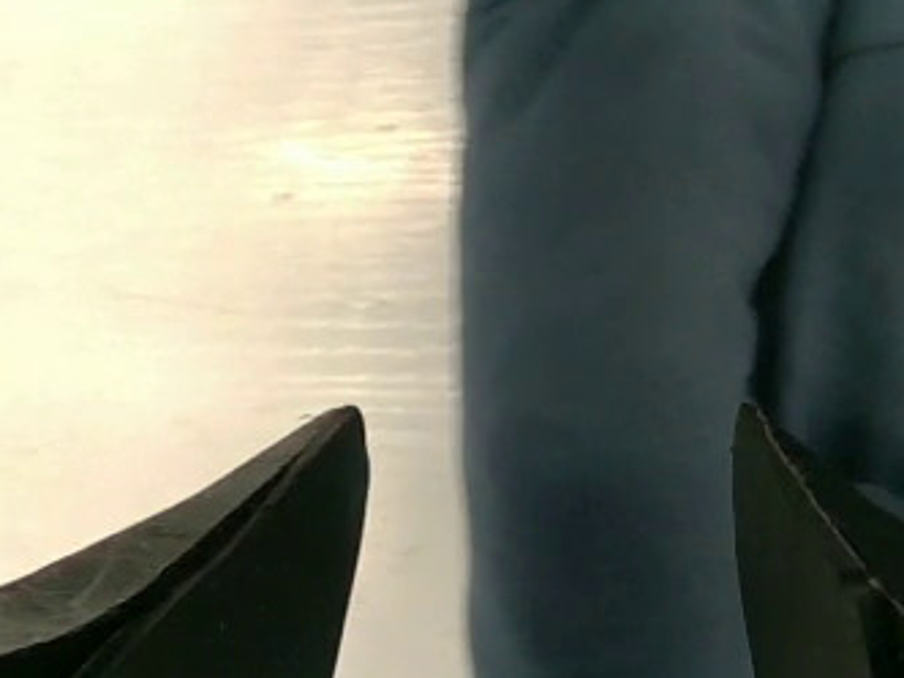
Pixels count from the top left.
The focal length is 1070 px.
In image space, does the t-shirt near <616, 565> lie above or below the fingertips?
Below

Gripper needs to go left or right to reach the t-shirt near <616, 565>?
Right

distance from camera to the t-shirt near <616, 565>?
0.19 m

